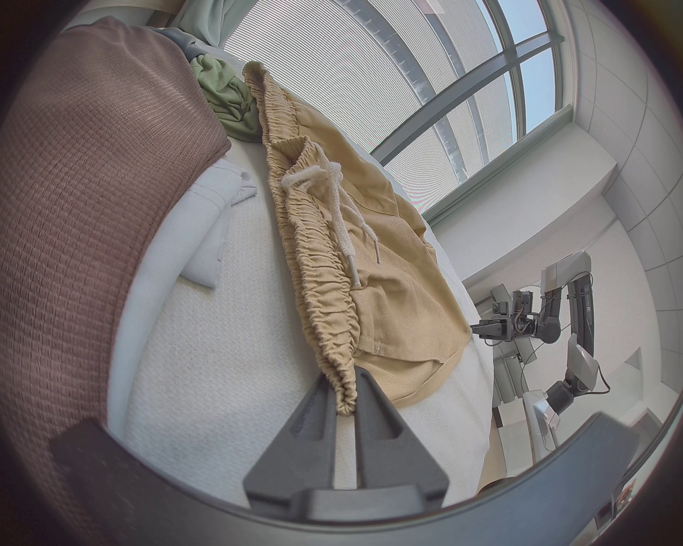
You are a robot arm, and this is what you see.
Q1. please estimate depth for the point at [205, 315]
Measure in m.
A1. 0.061m

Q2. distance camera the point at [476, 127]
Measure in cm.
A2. 112.0cm

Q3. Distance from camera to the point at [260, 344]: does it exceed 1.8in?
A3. yes

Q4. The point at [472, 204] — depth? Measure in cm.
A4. 170.5cm

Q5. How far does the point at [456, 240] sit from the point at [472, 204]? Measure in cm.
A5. 45.5cm

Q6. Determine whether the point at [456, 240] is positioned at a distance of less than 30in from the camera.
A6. no

